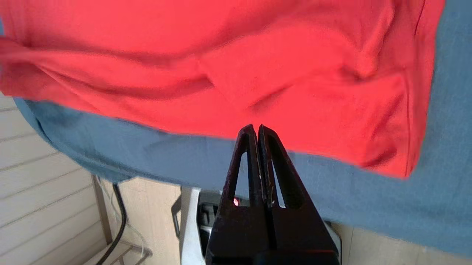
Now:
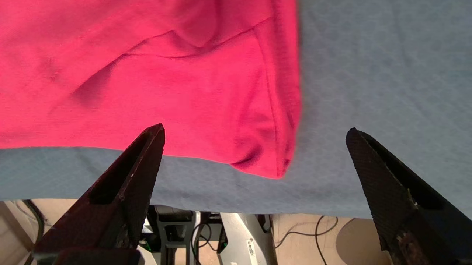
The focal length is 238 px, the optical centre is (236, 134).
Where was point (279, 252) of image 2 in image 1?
out of view
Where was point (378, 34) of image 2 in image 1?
out of view
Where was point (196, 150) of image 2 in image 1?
[333, 151]
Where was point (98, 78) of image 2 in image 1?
[275, 92]
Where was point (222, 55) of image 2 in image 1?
[374, 83]
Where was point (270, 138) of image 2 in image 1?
[404, 144]
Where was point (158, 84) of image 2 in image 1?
[318, 100]
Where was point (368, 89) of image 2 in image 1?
out of view
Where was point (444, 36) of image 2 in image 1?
out of view
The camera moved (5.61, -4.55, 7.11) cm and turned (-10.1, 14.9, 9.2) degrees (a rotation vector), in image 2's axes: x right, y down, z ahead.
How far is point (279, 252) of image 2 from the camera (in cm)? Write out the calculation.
In image 1: out of view, so can't triangulate
Depth ≈ 105.1 cm
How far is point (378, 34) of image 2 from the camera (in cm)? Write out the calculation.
In image 1: out of view, so can't triangulate
Depth ≈ 12.7 cm
